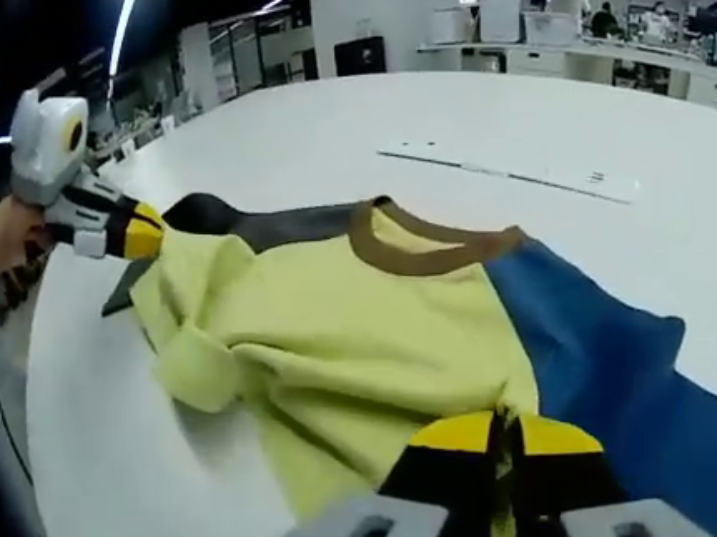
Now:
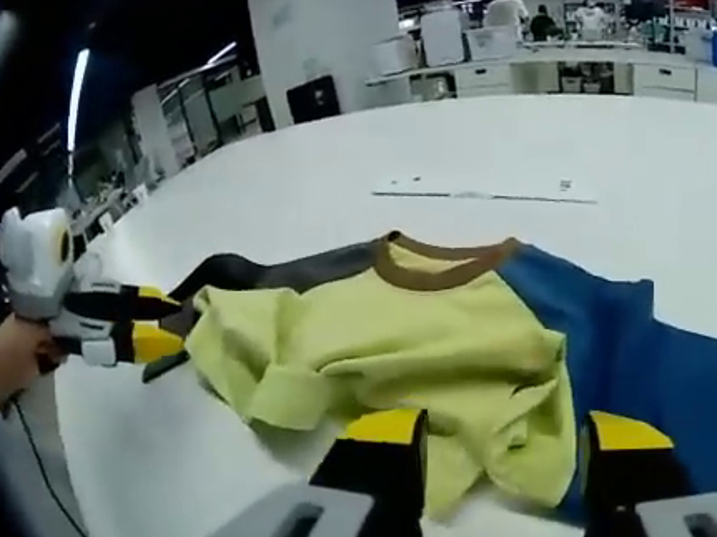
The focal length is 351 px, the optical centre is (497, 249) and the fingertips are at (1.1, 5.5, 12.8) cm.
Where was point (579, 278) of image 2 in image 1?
[587, 294]
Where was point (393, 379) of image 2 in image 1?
[301, 386]
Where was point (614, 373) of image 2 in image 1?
[615, 435]
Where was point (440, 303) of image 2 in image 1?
[407, 293]
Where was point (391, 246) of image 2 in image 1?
[375, 213]
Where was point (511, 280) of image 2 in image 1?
[499, 280]
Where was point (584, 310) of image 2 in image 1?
[582, 340]
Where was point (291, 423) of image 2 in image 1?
[193, 398]
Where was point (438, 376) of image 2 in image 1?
[366, 396]
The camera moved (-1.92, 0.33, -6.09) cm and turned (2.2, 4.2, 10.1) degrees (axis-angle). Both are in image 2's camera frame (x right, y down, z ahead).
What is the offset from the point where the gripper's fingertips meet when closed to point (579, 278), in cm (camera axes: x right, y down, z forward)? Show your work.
In image 1: (587, 294)
Lens distortion: small
Corrected for the turn = (587, 294) rotated by (-2.2, -4.2, -10.1) degrees = (568, 293)
Shift in y = 293 - 278 = 15 px
Pixels from centre = 293 - 249 = 44 px
Depth = (focal length * move down - pixels from centre * move ahead) / shift = (351 * 0.33 - 44 * (-6.09)) / 15 = (115.83 - (-267.96)) / 15 = 383.79 / 15 = 25.6 cm
Right of the camera = (x - centre x) * depth / focal length = (579 - 497) * 25.6 / 351 = 6.0 cm
Down from the camera = (y - centre y) * depth / focal length = (278 - 249) * 25.6 / 351 = 2.1 cm
From the fingertips = (right, down, depth) - fingertips = (6.0, 2.1, 25.6) - (1.1, 5.5, 12.8) = (4.9, -3.4, 12.8) cm
Between the fingers? no
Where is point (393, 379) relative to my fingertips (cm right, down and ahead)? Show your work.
In image 1: (301, 386)
Lens distortion: too large to triangulate
Estimated depth: about 16.5 cm
Right of the camera: about -5.3 cm
Down from the camera: about 6.7 cm
From the fingertips = (right, down, depth) - fingertips = (-5.3, 6.7, 16.5) - (1.1, 5.5, 12.8) = (-6.4, 1.2, 3.7) cm
Between the fingers? no
